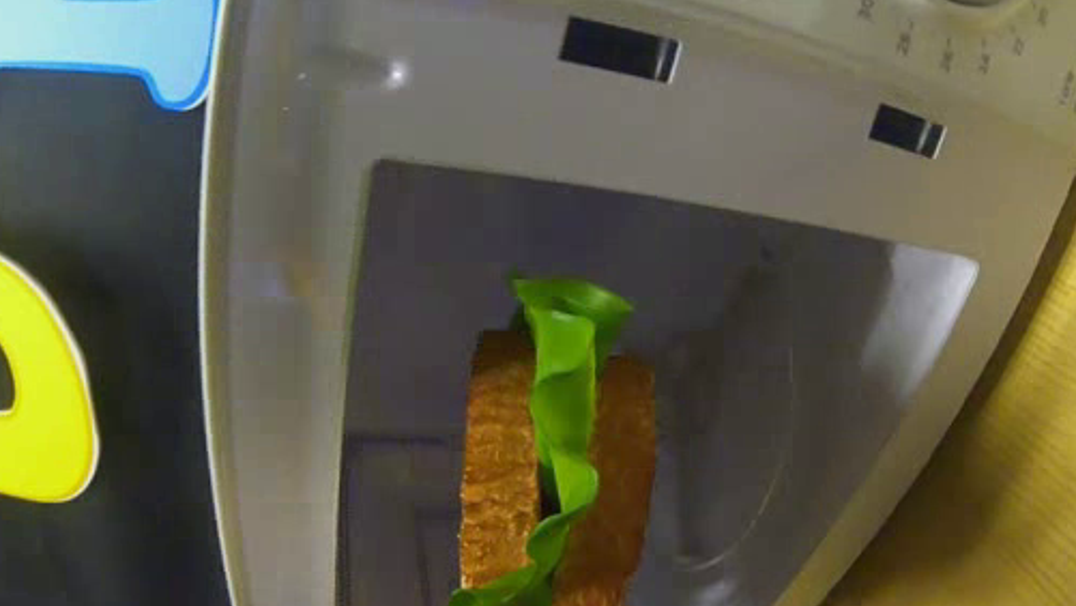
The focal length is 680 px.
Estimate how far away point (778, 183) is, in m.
0.136
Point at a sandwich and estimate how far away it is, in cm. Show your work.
Pixel: (561, 439)
Edges: (463, 507), (643, 531)
Apparent size = √((643 − 463)² + (531 − 507)²) = 182 px
True size ≈ 3.3 cm
Depth = focal length × true size / apparent size = 680 × 3.3 / 182 = 12.3 cm
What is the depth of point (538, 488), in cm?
12.0
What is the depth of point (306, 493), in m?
0.150
